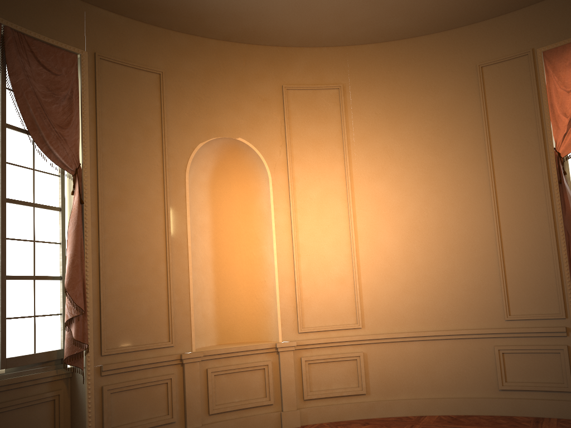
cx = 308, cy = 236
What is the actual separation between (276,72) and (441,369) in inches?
150

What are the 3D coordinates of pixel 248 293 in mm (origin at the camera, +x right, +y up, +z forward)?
(-679, -654, 5660)

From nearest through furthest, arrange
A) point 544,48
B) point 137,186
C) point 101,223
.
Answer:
point 101,223
point 137,186
point 544,48

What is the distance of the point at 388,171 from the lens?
18.6ft

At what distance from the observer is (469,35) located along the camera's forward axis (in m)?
5.56

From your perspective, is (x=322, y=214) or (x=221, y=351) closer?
(x=221, y=351)

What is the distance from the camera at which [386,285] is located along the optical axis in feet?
18.1

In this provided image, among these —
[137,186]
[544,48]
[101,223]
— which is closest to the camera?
[101,223]

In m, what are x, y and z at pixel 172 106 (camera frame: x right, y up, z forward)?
(-1.41, 1.36, 5.15)

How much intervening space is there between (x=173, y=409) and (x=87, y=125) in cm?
277

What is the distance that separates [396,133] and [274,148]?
4.66 feet

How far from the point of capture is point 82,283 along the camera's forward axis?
4.23 m

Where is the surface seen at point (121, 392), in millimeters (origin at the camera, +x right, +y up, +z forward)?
(-1684, -1403, 4451)

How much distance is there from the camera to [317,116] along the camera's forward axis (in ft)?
18.8

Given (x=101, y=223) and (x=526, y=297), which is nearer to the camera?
(x=101, y=223)

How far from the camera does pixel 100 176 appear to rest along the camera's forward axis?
179 inches

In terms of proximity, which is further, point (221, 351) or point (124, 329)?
point (221, 351)

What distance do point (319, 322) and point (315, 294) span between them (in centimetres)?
32

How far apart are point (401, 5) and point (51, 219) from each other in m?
3.99

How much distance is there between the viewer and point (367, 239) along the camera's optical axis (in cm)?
559

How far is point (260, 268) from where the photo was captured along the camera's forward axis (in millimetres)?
5630

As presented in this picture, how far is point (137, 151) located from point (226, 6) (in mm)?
1686

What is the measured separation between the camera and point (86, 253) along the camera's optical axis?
4368mm
